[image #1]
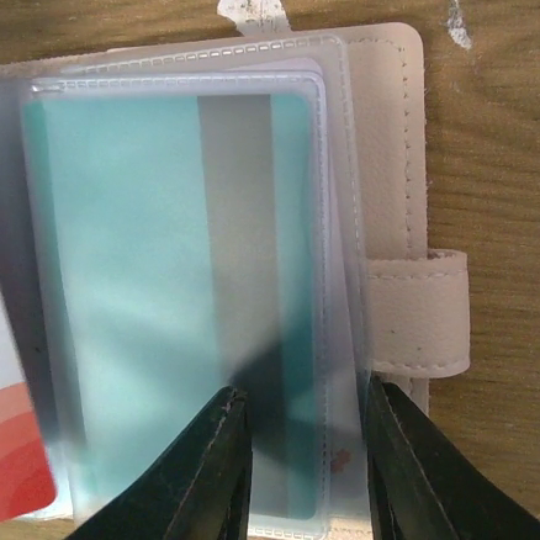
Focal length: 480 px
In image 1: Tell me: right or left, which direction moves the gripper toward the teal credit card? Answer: left
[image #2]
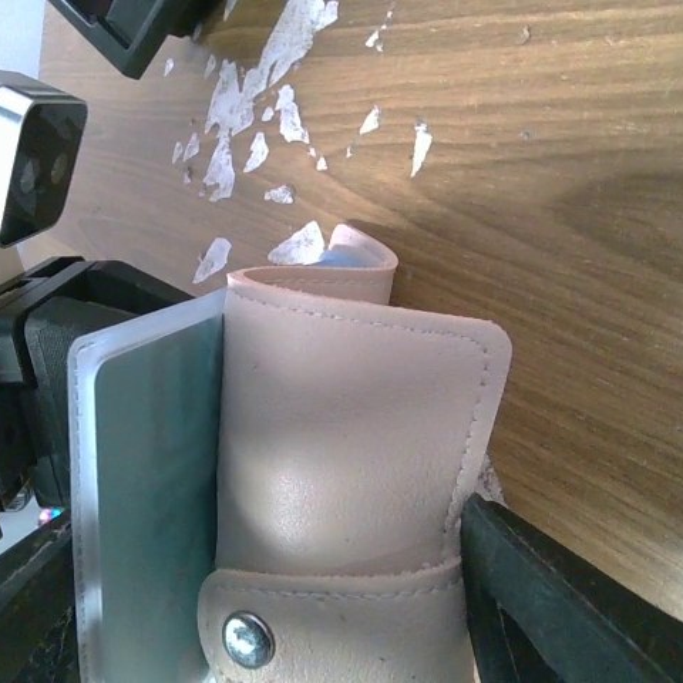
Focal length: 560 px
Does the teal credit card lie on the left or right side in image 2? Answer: left
